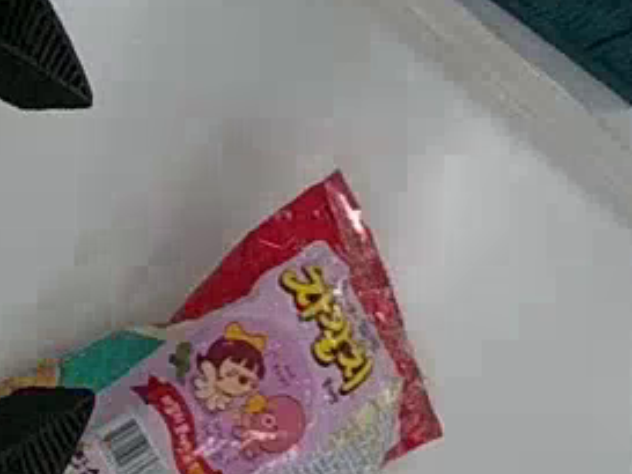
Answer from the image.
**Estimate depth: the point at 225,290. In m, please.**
It's about 0.269 metres away.

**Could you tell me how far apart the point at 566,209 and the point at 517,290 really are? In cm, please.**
Somewhere around 9.6 centimetres.

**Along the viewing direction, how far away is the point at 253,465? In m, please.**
Somewhere near 0.227 metres.

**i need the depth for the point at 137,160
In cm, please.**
The camera is 28.6 centimetres from the point at 137,160.

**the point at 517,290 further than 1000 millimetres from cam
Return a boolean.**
false

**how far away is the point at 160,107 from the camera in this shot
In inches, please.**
Roughly 11.7 inches.

